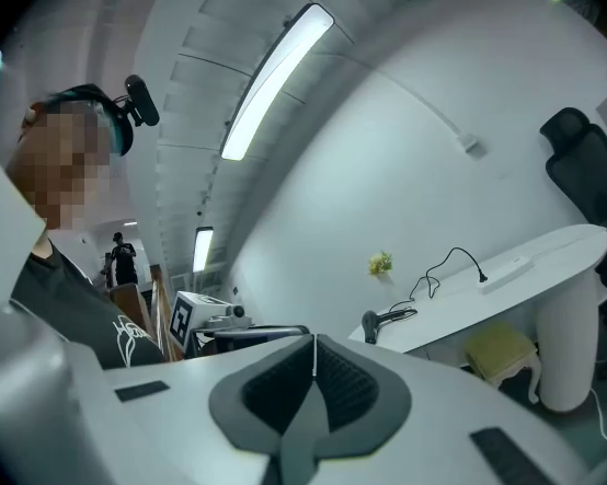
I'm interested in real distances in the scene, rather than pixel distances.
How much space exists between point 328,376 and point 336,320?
1.51 metres

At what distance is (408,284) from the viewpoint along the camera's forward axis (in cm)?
94.5

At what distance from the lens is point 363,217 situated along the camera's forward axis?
1.14m

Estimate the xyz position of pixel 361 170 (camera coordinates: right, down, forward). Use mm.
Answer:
(405, -523, 1097)

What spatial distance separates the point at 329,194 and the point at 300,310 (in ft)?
4.20

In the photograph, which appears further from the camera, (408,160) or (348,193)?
(348,193)

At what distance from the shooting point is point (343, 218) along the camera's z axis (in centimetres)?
125.2

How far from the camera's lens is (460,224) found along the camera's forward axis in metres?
0.69

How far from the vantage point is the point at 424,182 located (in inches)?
31.99

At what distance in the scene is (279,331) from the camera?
148mm

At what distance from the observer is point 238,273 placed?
293.0 cm

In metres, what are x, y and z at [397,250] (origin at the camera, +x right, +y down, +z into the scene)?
(0.611, 0.044, 0.983)

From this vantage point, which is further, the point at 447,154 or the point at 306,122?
the point at 306,122

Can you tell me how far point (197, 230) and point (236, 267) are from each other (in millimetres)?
1272

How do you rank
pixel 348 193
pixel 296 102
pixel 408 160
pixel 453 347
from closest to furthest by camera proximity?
pixel 453 347 < pixel 408 160 < pixel 348 193 < pixel 296 102

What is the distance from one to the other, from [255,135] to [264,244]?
4.187ft

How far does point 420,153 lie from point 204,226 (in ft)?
8.70

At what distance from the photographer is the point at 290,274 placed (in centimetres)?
180.9

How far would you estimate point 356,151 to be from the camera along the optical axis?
109.8 centimetres

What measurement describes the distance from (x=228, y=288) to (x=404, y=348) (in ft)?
12.39

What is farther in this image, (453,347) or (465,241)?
(465,241)

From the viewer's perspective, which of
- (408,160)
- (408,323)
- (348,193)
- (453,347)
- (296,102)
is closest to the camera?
(453,347)

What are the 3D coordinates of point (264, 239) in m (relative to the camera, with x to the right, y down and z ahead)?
(-0.500, -0.045, 2.102)
